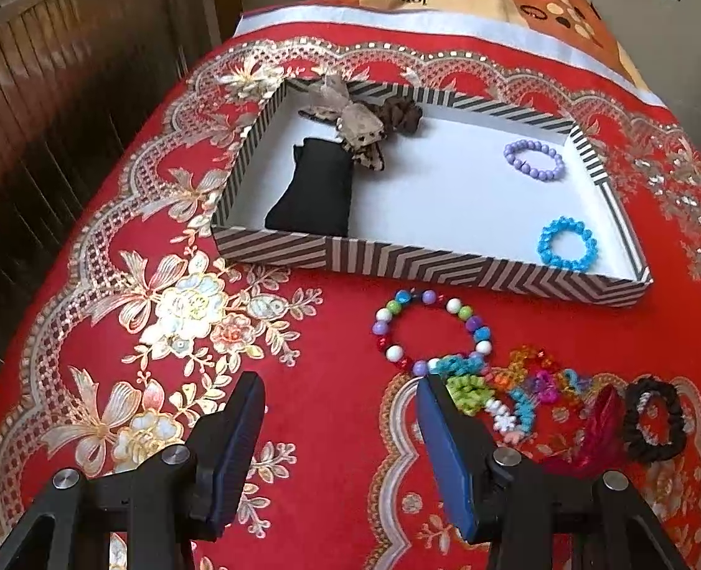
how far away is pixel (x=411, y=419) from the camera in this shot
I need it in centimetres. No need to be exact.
Somewhere near 21 centimetres.
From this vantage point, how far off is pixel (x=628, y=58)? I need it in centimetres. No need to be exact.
50 centimetres, roughly.
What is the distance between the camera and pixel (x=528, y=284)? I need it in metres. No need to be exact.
I'd estimate 0.24 metres.
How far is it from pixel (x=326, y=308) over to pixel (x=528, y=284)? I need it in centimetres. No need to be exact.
14 centimetres
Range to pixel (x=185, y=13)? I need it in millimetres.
About 556 millimetres from the camera.
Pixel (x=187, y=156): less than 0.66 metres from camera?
yes
